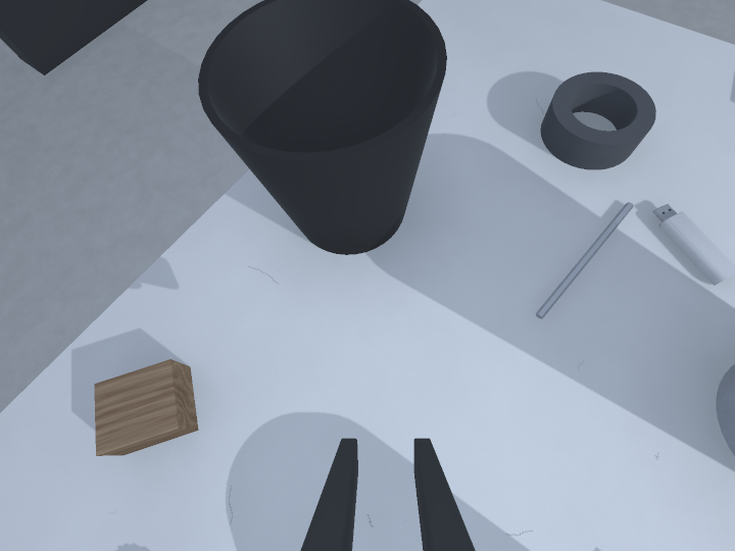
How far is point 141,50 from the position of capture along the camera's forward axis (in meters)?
1.695

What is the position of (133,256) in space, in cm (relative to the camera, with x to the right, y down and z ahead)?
(-75.8, -6.1, 128.3)

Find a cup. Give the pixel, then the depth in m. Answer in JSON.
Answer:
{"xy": [329, 103], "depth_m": 0.187}

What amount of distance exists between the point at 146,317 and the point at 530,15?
0.965ft

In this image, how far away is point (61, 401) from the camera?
181mm

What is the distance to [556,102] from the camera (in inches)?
8.02

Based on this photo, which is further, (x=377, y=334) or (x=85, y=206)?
(x=85, y=206)

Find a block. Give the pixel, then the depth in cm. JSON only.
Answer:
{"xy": [144, 408], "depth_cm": 15.9}

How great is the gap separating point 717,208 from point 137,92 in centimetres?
191.0

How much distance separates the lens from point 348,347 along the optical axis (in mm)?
180

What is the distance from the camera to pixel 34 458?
0.563 ft

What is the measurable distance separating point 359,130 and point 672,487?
200 mm

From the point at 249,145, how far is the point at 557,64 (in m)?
0.212

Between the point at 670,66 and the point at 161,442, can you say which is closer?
the point at 161,442

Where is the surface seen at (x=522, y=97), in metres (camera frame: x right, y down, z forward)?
(0.090, -0.104, 0.232)

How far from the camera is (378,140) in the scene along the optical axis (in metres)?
0.117

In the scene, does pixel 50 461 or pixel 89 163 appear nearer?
pixel 50 461

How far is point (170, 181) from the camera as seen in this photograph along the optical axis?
4.580 ft

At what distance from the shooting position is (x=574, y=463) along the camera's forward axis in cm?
15.5
